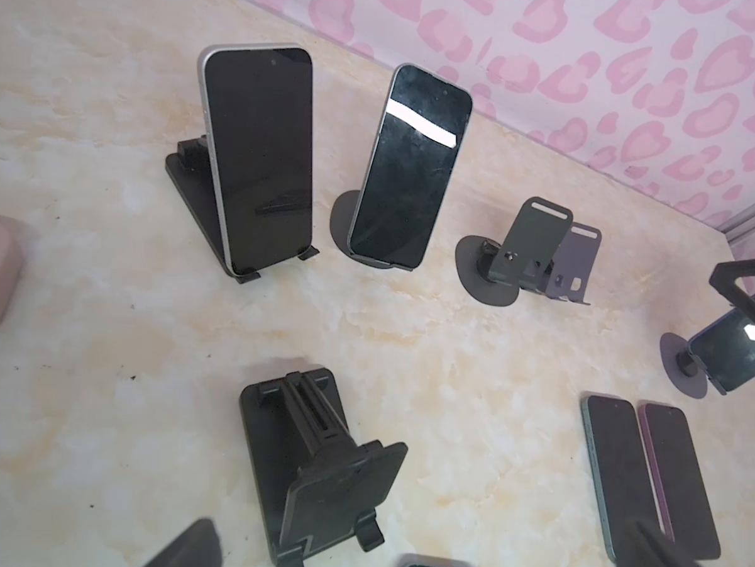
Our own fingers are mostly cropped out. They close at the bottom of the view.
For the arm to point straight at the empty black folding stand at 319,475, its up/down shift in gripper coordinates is 8 cm down.
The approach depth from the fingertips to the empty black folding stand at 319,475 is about 9 cm.
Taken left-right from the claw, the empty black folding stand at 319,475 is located 5 cm to the left.
